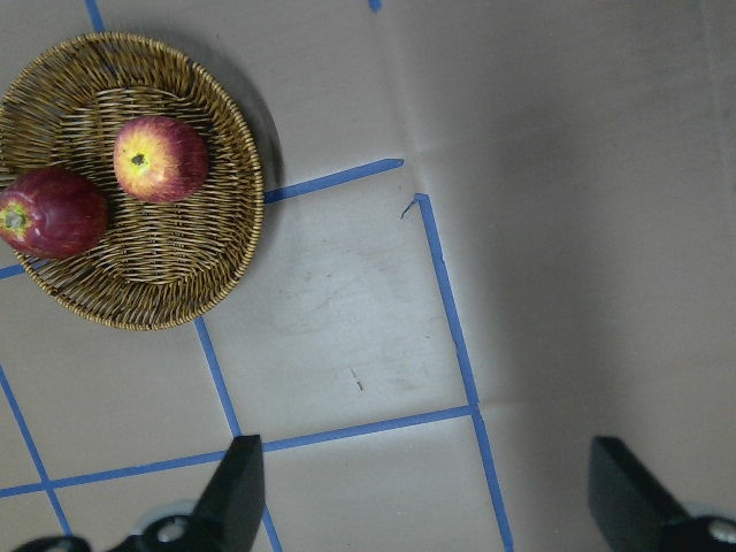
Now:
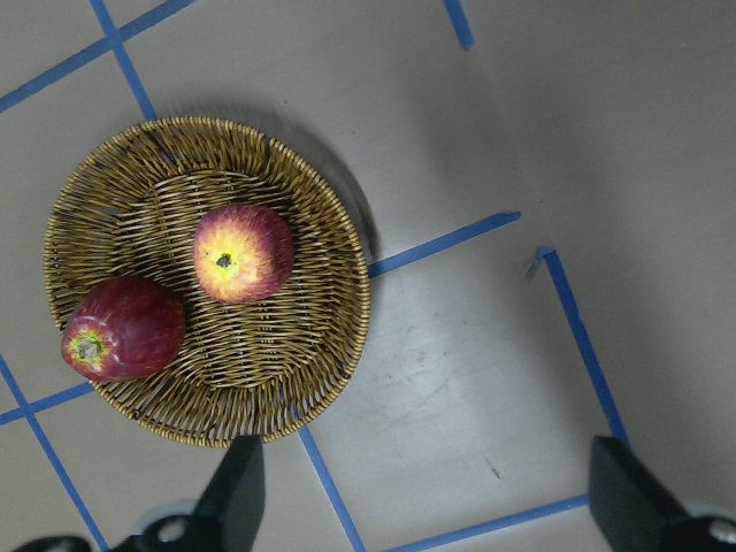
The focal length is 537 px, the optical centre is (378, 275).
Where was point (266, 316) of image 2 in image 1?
[179, 223]
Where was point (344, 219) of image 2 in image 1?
[248, 140]
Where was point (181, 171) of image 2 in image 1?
[120, 84]
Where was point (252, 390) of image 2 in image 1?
[160, 287]
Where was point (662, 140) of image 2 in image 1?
[524, 115]
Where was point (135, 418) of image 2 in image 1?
[53, 294]
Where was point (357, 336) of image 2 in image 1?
[248, 245]
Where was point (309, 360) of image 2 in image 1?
[212, 266]
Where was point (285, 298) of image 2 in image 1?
[198, 209]
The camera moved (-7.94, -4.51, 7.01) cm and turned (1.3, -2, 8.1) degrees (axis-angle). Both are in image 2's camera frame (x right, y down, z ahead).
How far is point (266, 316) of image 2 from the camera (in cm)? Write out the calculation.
In image 1: (179, 223)
Lens distortion: small
Corrected for the turn = (179, 223) rotated by (-1.3, 2, -8.1) degrees = (196, 263)
Shift in x = 196 - 266 = -70 px
Pixels from centre = 196 - 378 = -182 px
Depth = (focal length · move right - pixels from centre · move ahead) / shift = (537 · (-7.94) - (-182) · 7.01) / (-70) = (-4263.78 - (-1275.82)) / (-70) = -2987.96 / (-70) = 42.7 cm
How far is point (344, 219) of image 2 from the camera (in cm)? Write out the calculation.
In image 1: (248, 140)
Lens distortion: small
Corrected for the turn = (248, 140) rotated by (-1.3, 2, -8.1) degrees = (252, 172)
Shift in x = 252 - 344 = -92 px
Pixels from centre = 252 - 378 = -126 px
Depth = (focal length · move right - pixels from centre · move ahead) / shift = (537 · (-7.94) - (-126) · 7.01) / (-92) = (-4263.78 - (-883.26)) / (-92) = -3380.52 / (-92) = 36.7 cm
